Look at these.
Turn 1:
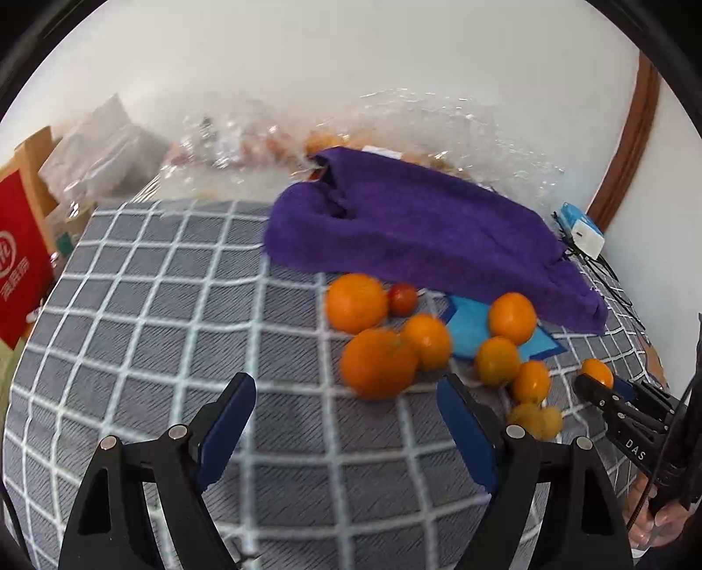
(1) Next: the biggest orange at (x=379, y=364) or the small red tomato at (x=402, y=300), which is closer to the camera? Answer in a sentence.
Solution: Looking at the biggest orange at (x=379, y=364) and the small red tomato at (x=402, y=300), what sits nearer the lens is the biggest orange.
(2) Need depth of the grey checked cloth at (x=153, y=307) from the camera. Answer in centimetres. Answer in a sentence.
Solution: Relative to the camera, the grey checked cloth at (x=153, y=307) sits at a depth of 15.3 cm.
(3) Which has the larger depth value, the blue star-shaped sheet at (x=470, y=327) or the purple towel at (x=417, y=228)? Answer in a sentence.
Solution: Measured from the camera, the farther of the blue star-shaped sheet at (x=470, y=327) and the purple towel at (x=417, y=228) is the purple towel.
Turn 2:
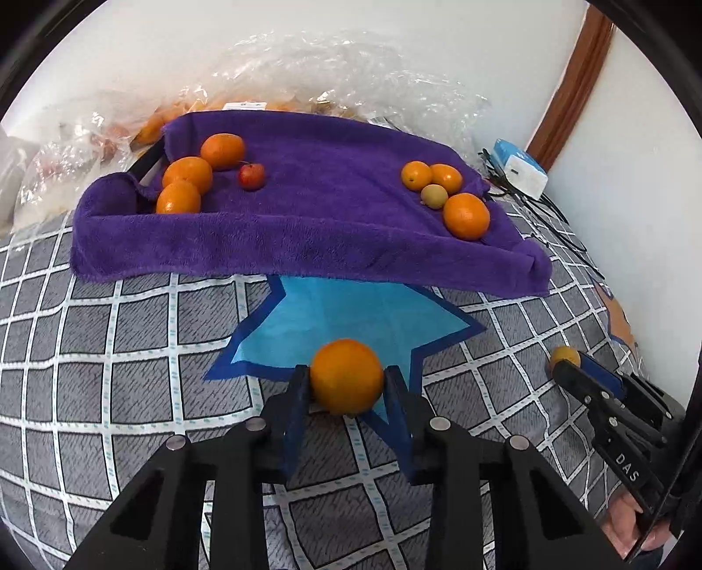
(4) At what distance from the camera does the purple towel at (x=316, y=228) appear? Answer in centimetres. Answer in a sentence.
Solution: In this image, the depth of the purple towel at (x=316, y=228) is roughly 13.7 cm.
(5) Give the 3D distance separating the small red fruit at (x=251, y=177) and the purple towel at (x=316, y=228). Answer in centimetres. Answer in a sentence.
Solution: In the real scene, the small red fruit at (x=251, y=177) and the purple towel at (x=316, y=228) are separated by 9.3 cm, point to point.
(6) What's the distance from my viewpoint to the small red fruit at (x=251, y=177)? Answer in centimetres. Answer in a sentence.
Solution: From the lens, the small red fruit at (x=251, y=177) is about 18.1 cm away.
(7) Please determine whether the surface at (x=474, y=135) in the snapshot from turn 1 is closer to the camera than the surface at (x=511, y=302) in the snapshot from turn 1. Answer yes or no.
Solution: no
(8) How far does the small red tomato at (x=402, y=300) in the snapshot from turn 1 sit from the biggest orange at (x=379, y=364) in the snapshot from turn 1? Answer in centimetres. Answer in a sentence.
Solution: Going straight from the biggest orange at (x=379, y=364) in the snapshot from turn 1 to the small red tomato at (x=402, y=300) in the snapshot from turn 1 covers 6.2 cm.
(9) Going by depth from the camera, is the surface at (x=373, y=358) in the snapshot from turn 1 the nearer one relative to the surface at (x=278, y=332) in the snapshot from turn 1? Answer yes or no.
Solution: yes
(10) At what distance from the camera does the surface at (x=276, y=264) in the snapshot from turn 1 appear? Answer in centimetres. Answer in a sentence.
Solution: The surface at (x=276, y=264) in the snapshot from turn 1 appears at a camera distance of 19.7 cm.
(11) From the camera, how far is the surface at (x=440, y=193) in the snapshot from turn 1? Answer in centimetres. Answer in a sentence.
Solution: From where the picture was taken, the surface at (x=440, y=193) in the snapshot from turn 1 is about 33.6 cm away.
